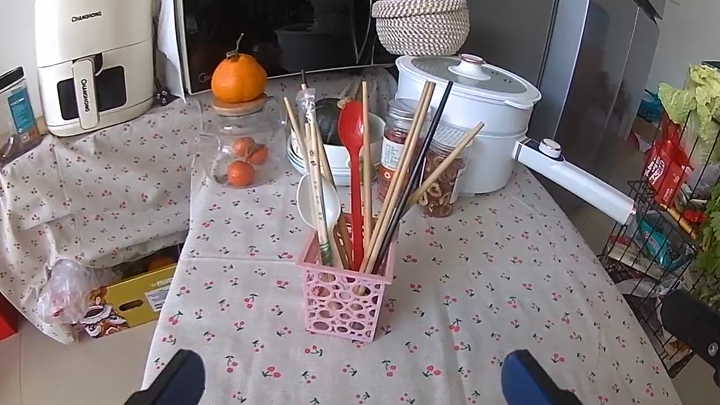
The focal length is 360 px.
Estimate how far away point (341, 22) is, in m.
0.568
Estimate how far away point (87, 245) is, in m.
0.522
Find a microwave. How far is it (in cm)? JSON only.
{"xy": [298, 4], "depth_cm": 50.0}
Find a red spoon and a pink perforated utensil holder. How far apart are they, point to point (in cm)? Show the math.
Red spoon: at (349, 118), depth ~ 30.5 cm
Pink perforated utensil holder: at (343, 302), depth ~ 30.6 cm
Offset across the image ~ 16.5 cm
Depth offset = 30.6 - 30.5 = 0.1 cm
Total distance = sqrt(offset across the image**2 + depth offset**2) = sqrt(16.5**2 + 0.1**2) = 16.5 cm
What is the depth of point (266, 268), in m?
0.402
